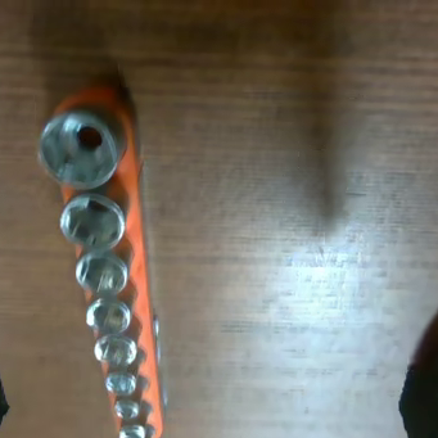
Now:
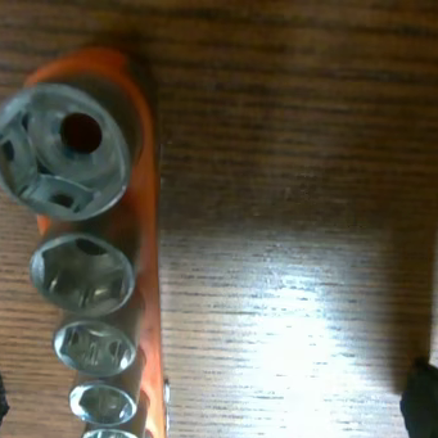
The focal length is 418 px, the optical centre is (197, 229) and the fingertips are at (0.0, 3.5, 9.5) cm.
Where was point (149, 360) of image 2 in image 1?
[139, 292]
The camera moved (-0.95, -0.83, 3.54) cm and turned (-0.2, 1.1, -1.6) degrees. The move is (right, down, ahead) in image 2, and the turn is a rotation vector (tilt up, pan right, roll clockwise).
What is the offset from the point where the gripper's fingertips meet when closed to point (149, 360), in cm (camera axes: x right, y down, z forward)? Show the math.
Match in image 1: (139, 292)
Lens distortion: small
Corrected for the turn = (139, 292) rotated by (0.2, -1.1, 1.6) degrees = (129, 289)
Disparity in y = 289 - 360 = -71 px
Pixels from centre = 289 - 229 = 60 px
Depth = (focal length * move down - pixels from centre * move ahead) / disparity = (418 * (-0.83) - 60 * 3.54) / (-71) = (-346.94 - 212.4) / (-71) = -559.34 / (-71) = 7.9 cm
Right of the camera = (x - centre x) * depth / focal length = (149 - 197) * 7.9 / 418 = -0.9 cm
Down from the camera = (y - centre y) * depth / focal length = (360 - 229) * 7.9 / 418 = 2.5 cm
From the fingertips = (right, down, depth) - fingertips = (-0.9, 2.5, 7.9) - (0.0, 3.5, 9.5) = (-0.9, -1.0, -1.6) cm
Is that point where the fingertips would close? maybe
